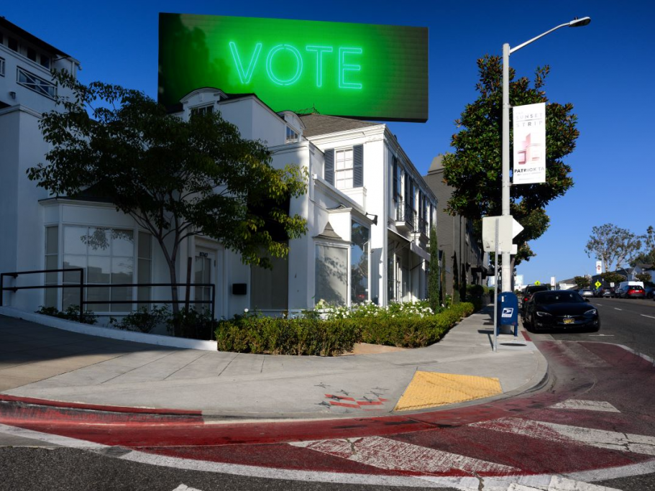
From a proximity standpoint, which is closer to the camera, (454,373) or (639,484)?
(639,484)

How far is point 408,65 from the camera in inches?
1387

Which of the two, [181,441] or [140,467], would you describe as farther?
[181,441]

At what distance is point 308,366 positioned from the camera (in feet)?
29.8

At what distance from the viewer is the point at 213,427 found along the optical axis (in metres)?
5.58

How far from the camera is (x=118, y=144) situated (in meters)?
11.5

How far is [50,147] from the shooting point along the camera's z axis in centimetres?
1378

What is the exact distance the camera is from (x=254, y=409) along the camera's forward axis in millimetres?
6130

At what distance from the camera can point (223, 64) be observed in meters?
34.8

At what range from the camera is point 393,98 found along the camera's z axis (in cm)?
3484

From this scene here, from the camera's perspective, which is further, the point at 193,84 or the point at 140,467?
the point at 193,84

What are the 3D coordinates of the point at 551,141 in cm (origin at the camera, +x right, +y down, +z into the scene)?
(878, -407, 2090)

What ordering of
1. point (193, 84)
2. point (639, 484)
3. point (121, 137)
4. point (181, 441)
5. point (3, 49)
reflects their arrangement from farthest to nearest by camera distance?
1. point (193, 84)
2. point (3, 49)
3. point (121, 137)
4. point (181, 441)
5. point (639, 484)

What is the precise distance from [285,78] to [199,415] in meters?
31.6

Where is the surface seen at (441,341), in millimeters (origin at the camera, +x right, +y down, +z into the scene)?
(3011, 2540, 13964)

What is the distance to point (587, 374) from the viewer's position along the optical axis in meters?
9.40

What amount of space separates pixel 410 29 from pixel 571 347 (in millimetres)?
28445

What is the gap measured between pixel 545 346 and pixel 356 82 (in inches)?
1004

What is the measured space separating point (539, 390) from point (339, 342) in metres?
4.19

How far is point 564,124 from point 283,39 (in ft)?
67.6

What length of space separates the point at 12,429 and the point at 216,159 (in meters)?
8.36

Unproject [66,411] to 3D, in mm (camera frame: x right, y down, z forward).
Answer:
(-2793, 1777, 5594)

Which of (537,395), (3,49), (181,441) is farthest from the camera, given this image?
(3,49)
